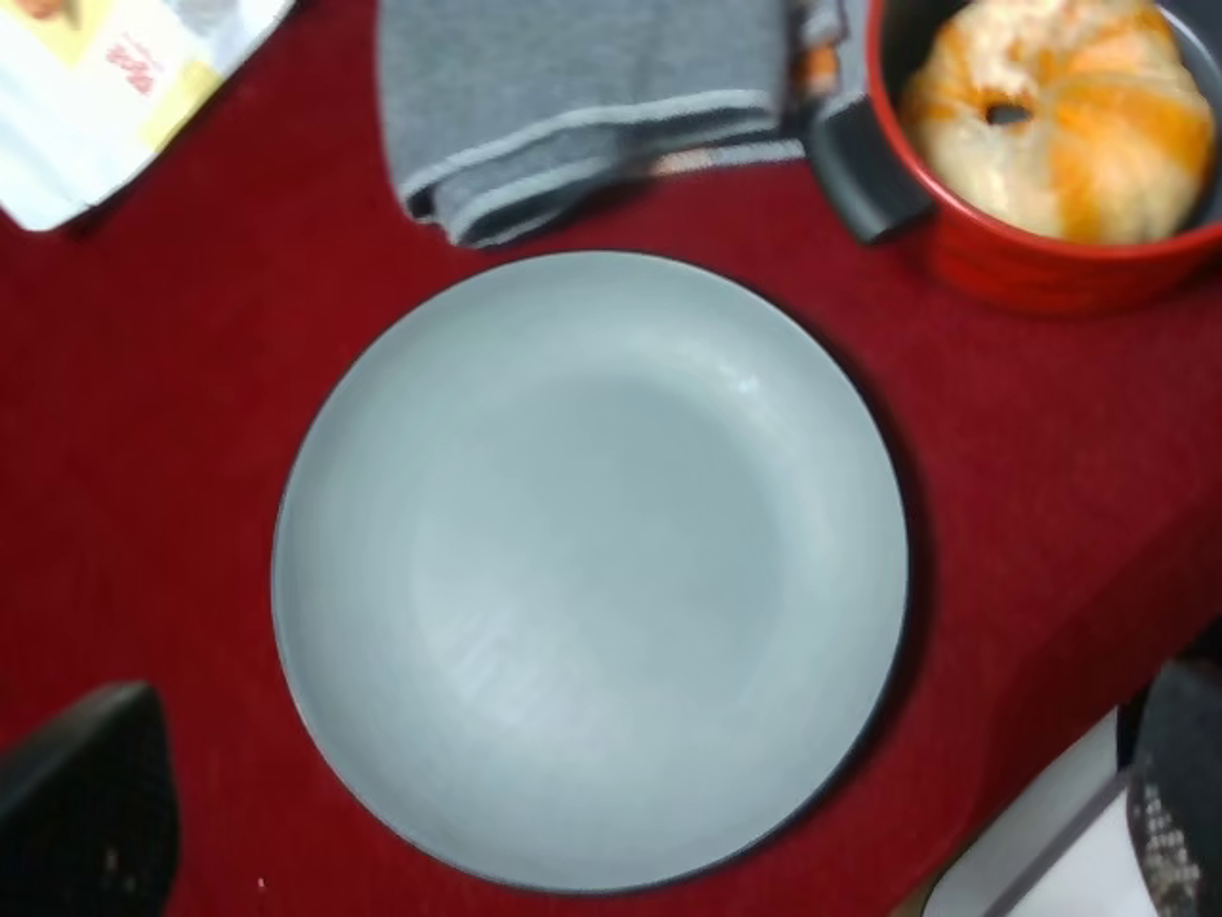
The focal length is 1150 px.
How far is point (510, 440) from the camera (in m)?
0.424
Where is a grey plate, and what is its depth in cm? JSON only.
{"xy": [592, 564], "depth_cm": 41.2}
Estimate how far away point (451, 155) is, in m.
0.419
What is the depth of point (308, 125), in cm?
46.9
